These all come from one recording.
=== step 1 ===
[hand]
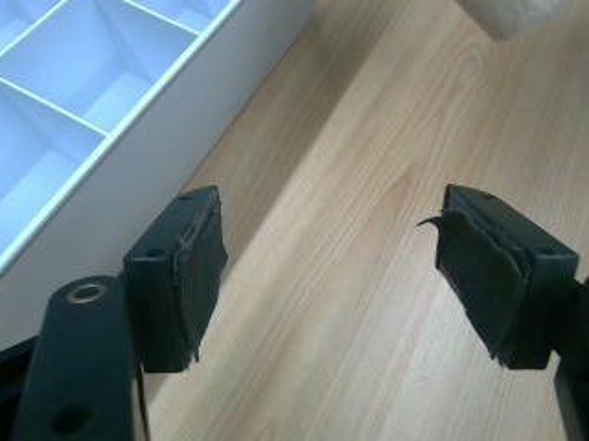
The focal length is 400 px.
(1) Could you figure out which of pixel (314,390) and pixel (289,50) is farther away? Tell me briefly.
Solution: Of pixel (314,390) and pixel (289,50), the more remote from the camera is pixel (289,50).
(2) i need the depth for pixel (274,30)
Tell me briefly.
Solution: The distance between the lens and pixel (274,30) is 0.208 m.
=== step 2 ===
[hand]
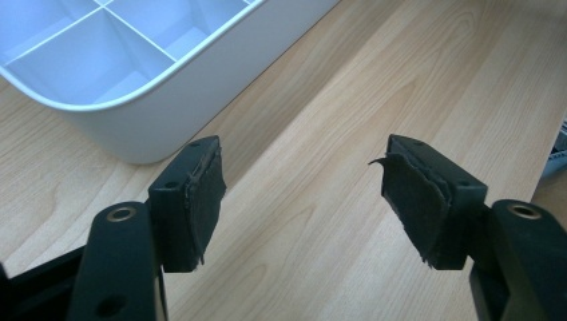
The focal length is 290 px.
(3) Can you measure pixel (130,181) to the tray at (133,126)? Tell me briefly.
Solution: A string stretched from pixel (130,181) to the tray at (133,126) would measure 0.063 m.
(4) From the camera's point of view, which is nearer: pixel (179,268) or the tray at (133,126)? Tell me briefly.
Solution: Of pixel (179,268) and the tray at (133,126), the camera is closer to pixel (179,268).
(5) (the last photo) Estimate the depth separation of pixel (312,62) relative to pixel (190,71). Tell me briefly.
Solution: The extra depth of pixel (312,62) over pixel (190,71) is 0.099 m.
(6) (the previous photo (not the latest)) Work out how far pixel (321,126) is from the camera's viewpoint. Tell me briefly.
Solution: Pixel (321,126) appears at a camera distance of 0.229 m.
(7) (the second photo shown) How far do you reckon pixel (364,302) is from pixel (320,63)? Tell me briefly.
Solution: Taking depth into account, pixel (364,302) and pixel (320,63) are 0.181 m apart.
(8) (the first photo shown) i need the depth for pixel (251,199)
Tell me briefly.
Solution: The distance between the lens and pixel (251,199) is 0.208 m.
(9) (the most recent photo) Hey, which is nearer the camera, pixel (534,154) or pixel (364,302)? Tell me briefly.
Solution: Comparing how far pixel (534,154) and pixel (364,302) are from the camera, the nearer is pixel (364,302).
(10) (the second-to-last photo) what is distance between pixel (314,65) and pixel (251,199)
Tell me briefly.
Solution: The distance from pixel (314,65) to pixel (251,199) is 0.100 m.
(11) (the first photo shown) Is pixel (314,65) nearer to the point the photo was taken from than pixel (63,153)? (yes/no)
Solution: no
